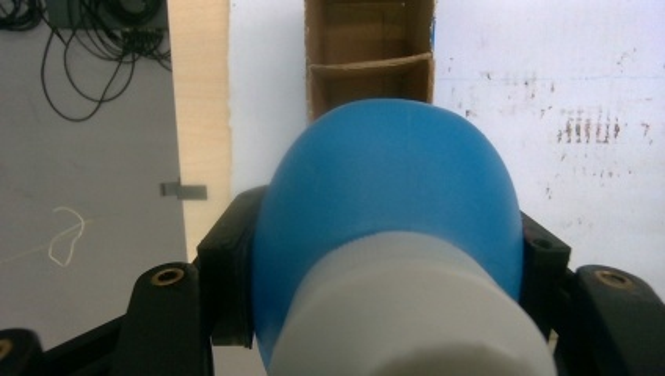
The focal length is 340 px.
**Where in the image do you see a bottle, and how far from the camera (in cm)?**
[388, 212], 7.1cm

